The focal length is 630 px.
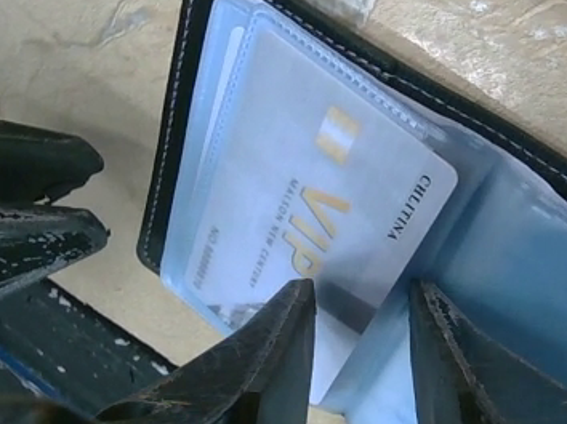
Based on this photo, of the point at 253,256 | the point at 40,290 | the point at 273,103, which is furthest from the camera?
the point at 40,290

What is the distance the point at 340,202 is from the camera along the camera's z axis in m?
0.140

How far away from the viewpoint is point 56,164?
0.165 metres

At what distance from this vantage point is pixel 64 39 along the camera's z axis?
201 millimetres

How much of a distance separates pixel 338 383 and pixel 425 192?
0.065 m

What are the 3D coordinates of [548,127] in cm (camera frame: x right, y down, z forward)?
(5.1, -1.6, 11.6)

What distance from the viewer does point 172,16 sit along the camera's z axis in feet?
0.553

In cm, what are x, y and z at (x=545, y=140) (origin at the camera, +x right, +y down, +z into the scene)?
(5.1, -1.4, 11.7)

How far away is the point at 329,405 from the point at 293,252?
1.95 inches

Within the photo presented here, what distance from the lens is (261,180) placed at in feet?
0.503

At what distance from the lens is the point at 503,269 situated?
12.5cm

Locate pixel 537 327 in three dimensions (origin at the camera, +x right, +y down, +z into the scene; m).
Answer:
(0.053, 0.024, 0.125)

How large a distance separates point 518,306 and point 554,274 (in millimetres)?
12

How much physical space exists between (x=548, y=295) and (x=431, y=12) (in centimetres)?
6.1

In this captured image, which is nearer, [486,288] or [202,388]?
[202,388]

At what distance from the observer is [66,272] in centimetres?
25.7

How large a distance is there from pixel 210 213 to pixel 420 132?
69 millimetres

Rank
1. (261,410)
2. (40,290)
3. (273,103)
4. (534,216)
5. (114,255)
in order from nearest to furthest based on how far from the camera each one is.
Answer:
(261,410) → (534,216) → (273,103) → (114,255) → (40,290)

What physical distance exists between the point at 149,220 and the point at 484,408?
138mm

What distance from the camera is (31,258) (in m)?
0.161

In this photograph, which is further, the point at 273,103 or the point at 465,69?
the point at 273,103

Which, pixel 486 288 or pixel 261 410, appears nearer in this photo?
pixel 261 410

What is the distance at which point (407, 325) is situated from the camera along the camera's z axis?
14.7 cm
